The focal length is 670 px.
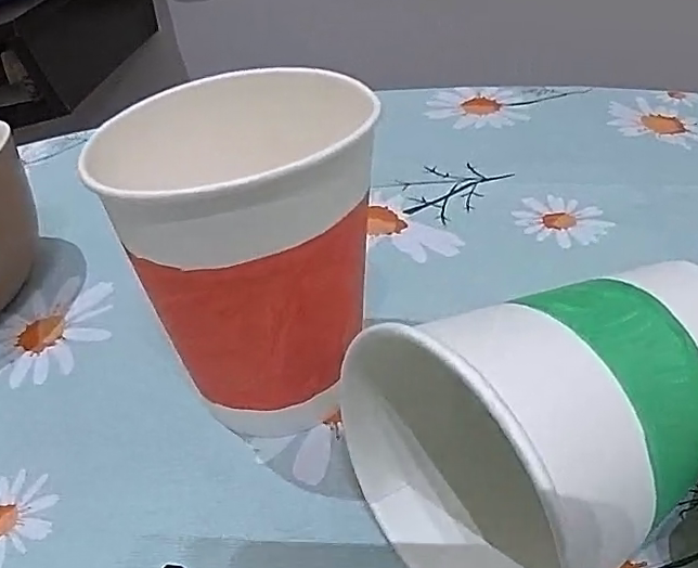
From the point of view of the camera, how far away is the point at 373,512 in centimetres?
17.2

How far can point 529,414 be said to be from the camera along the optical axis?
0.105 m

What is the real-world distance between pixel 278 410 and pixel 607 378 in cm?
10.3

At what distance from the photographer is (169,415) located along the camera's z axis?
210mm

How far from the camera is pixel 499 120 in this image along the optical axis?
1.171ft

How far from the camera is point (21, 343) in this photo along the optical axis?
254 millimetres

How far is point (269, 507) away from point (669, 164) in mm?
257

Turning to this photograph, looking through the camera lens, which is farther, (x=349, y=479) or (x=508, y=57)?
(x=508, y=57)

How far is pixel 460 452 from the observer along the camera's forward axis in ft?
0.531

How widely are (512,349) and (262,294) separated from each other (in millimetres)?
68

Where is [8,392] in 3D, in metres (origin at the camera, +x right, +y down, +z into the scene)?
(-0.133, 0.036, 0.232)

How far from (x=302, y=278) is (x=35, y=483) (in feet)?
0.381

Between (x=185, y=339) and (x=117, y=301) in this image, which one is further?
(x=117, y=301)

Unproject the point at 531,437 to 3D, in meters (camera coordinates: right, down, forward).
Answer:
(0.029, 0.024, 0.102)

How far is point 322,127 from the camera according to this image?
0.183 m

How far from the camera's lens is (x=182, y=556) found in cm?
16.7

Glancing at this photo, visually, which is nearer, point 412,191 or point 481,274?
point 481,274
